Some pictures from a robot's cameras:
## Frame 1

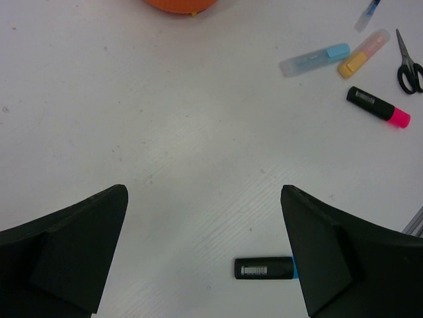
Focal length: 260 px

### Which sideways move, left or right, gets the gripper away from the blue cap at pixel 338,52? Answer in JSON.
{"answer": "left"}

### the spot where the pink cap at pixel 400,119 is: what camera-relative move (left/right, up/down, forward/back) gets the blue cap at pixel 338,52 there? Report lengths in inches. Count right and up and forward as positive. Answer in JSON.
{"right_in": 3.9, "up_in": -3.8, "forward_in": 0.4}

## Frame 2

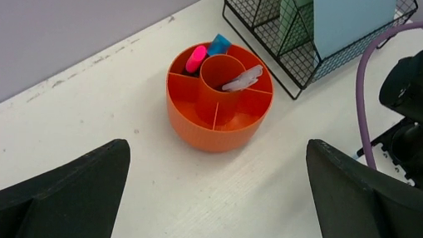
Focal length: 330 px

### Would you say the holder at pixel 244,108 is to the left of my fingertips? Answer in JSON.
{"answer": false}

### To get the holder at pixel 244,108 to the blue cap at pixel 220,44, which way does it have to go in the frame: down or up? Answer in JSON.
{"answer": "up"}

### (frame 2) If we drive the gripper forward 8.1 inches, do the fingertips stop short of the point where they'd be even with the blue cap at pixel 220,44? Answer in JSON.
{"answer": true}

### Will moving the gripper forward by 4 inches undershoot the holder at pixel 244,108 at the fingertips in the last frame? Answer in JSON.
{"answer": true}

